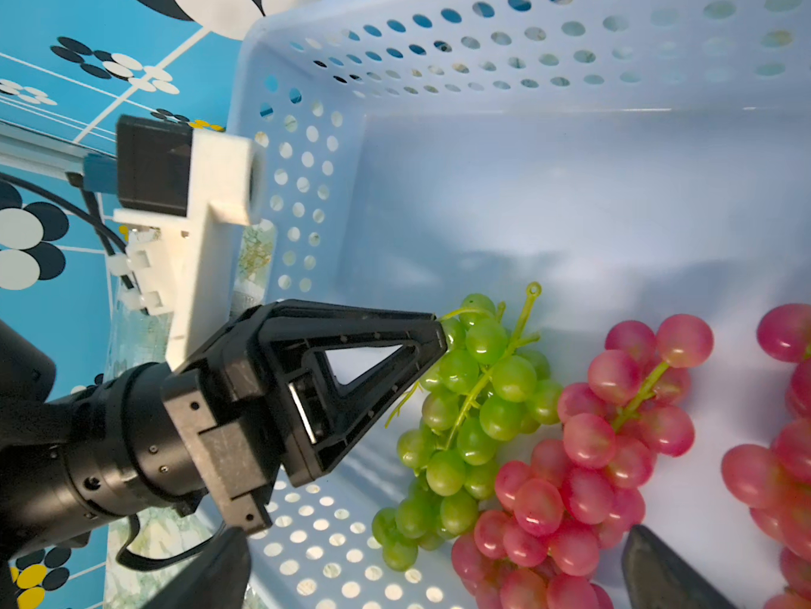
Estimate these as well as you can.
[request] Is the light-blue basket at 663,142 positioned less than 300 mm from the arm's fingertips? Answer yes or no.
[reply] yes
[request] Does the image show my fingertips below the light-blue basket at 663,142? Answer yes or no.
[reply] yes
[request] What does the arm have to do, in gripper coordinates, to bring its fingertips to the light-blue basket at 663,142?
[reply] right by 96 mm / up by 75 mm / forward by 116 mm
